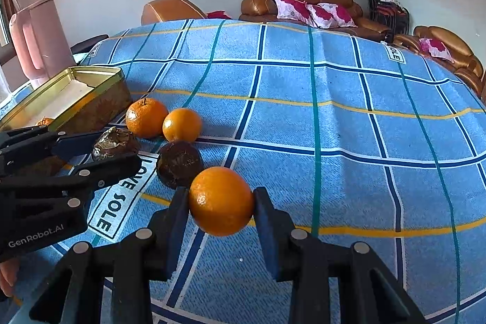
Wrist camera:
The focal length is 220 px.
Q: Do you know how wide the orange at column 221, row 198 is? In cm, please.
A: 3.3 centimeters
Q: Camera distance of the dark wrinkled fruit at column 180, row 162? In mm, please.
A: 160 millimeters
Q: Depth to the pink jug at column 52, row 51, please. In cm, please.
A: 35.5 centimeters
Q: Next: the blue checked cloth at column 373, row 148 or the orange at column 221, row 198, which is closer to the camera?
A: the orange
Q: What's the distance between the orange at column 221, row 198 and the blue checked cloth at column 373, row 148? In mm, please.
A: 174 millimeters
